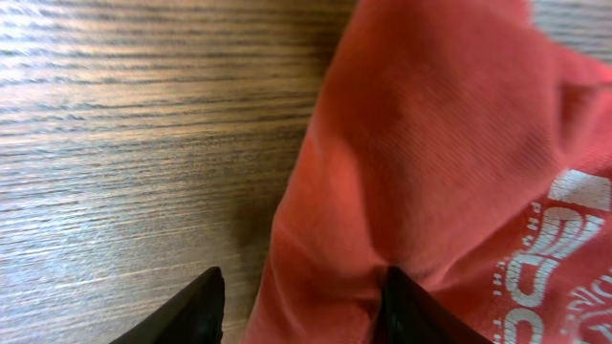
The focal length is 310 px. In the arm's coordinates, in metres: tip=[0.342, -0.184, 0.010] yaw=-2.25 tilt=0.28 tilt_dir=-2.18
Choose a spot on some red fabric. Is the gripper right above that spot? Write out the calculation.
Red fabric: pixel (464, 110)
Spot straight below the gripper: (303, 282)
Gap right in the picture ≈ 0.047 m
Gap up in the picture ≈ 0.050 m
Picture right, in the arm's axes = (cos(yaw), sin(yaw)) = (cos(-2.25), sin(-2.25)) = (-0.628, -0.778)
Picture up, in the arm's axes = (-sin(yaw), cos(yaw)) = (0.778, -0.628)
Move = gap right · picture right + gap up · picture up = 0.047 · (-0.628, -0.778) + 0.050 · (0.778, -0.628) = (0.009, -0.068) m
Target = tip + move = (0.342, -0.184) + (0.009, -0.068) = (0.351, -0.252) m
Distance to move = √(0.009² + (-0.068)²) = 0.069 m
Lined up (within 0.02 m)? 0.069 ≥ 0.02, so no
